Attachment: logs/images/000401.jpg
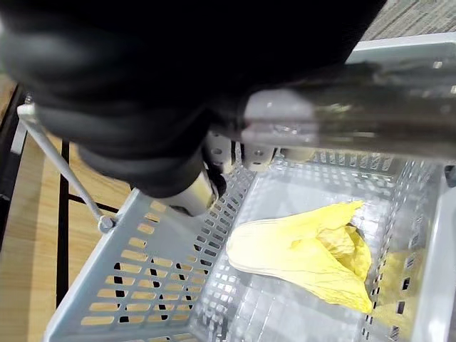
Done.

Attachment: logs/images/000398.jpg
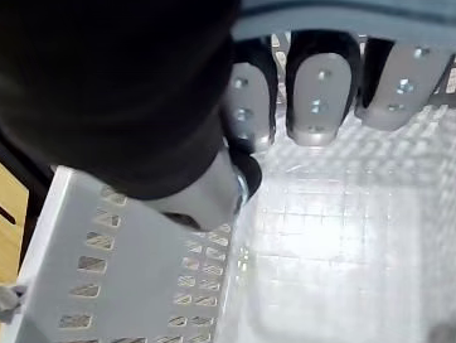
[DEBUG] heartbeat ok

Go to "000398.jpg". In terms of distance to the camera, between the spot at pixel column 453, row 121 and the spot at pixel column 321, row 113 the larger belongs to the spot at pixel column 453, row 121.
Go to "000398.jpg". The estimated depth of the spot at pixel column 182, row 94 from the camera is 6.2 cm.
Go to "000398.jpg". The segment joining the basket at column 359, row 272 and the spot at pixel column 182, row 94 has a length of 32.0 cm.
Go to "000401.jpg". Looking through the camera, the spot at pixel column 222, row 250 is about 35.3 cm away.
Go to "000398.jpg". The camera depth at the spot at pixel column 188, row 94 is 6.3 cm.
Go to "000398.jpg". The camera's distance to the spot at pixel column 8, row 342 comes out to 18.6 cm.
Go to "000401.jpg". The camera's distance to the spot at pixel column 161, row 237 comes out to 24.8 cm.
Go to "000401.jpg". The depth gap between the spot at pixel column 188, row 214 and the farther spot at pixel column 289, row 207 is 23.4 cm.
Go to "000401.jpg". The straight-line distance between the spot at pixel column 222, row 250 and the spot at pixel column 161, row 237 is 13.6 cm.
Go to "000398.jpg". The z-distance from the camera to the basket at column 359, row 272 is 33.8 cm.
